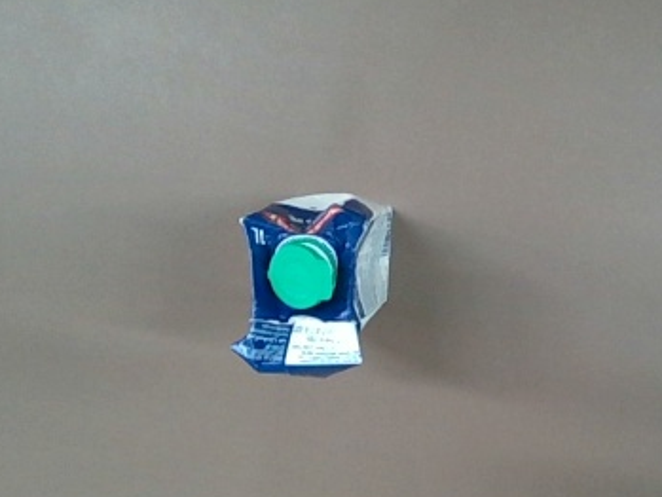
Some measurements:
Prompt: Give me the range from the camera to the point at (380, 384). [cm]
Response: 54.6 cm, roughly.

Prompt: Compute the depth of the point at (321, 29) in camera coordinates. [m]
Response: Its depth is about 0.524 m.

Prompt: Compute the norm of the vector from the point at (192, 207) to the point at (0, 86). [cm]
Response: approx 16.0 cm

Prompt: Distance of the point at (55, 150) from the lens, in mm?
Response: Depth: 563 mm.

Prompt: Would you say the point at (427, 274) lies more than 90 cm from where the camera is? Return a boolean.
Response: false

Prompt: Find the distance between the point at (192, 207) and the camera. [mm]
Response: It's 552 mm away.

